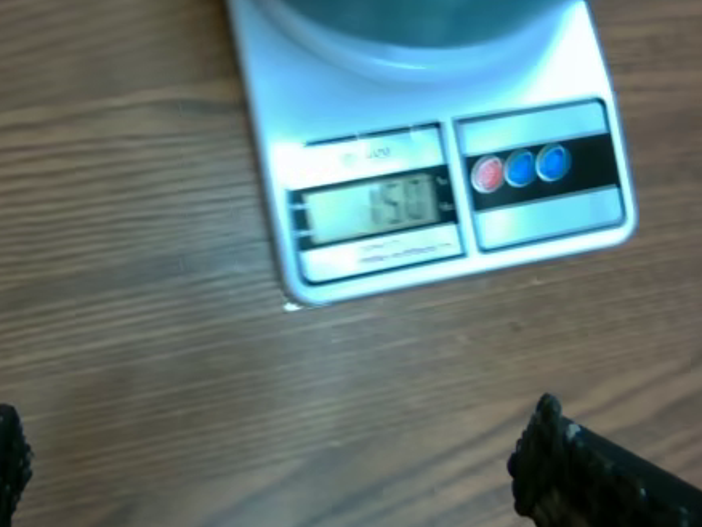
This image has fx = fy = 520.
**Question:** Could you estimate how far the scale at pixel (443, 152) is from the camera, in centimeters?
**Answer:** approximately 21.1 centimeters

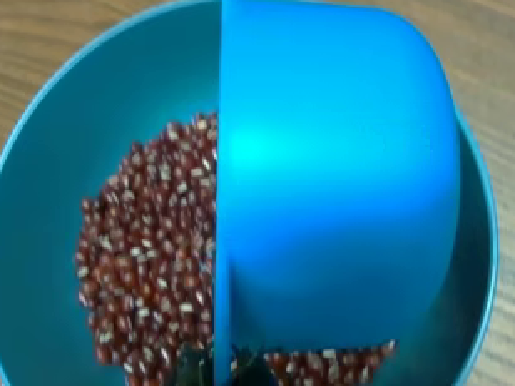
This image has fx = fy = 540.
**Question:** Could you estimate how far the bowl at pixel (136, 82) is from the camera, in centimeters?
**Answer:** approximately 21.8 centimeters

